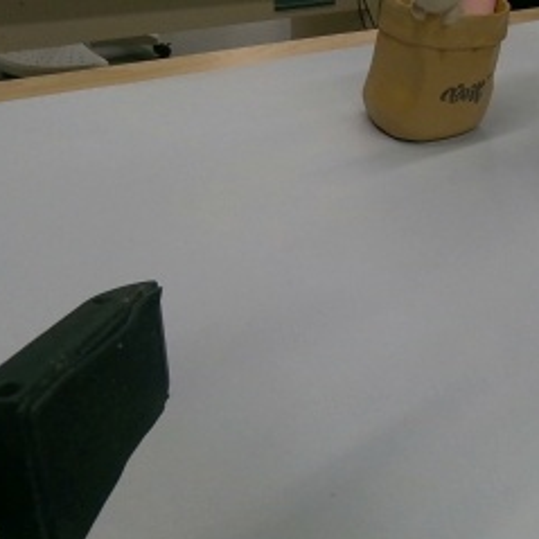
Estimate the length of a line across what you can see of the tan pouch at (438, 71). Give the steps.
Physical span ≈ 7.9 cm
Edge pixels: (368, 71), (495, 71)
Span in the image = 495 - 368 = 127 px
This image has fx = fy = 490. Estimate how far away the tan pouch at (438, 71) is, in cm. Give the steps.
Distance = focal length * physical span / span in the image = 490 * 7.9 / 127 = 30.5 cm
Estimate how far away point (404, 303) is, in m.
0.212
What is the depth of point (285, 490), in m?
0.150
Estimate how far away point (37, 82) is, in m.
0.401
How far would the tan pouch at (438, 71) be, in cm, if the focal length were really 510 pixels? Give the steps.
Distance = focal length * physical span / span in the image = 510 * 7.9 / 127 = 31.7 cm
